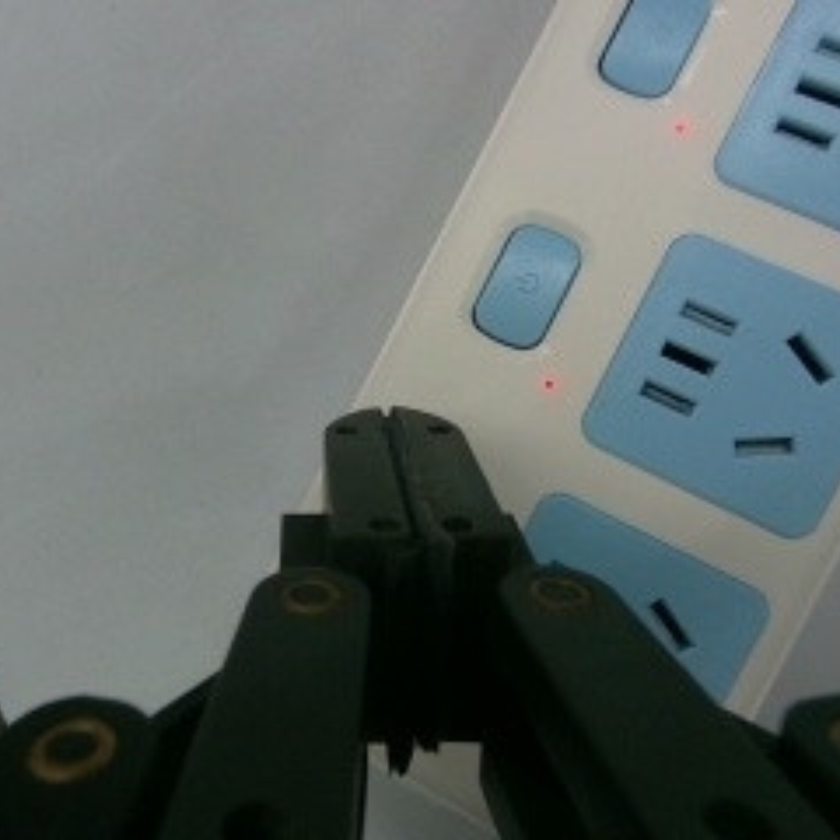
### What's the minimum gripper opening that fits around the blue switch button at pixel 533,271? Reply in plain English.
I'd put it at 0.5 inches.

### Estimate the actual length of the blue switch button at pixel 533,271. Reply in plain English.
My estimate is 0.7 inches.

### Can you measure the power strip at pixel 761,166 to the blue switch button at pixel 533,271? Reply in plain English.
Straight line: 1.4 inches.

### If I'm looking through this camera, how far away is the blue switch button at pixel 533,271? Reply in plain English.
4.5 inches, roughly.

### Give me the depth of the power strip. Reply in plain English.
Roughly 4.3 inches from the viewpoint.

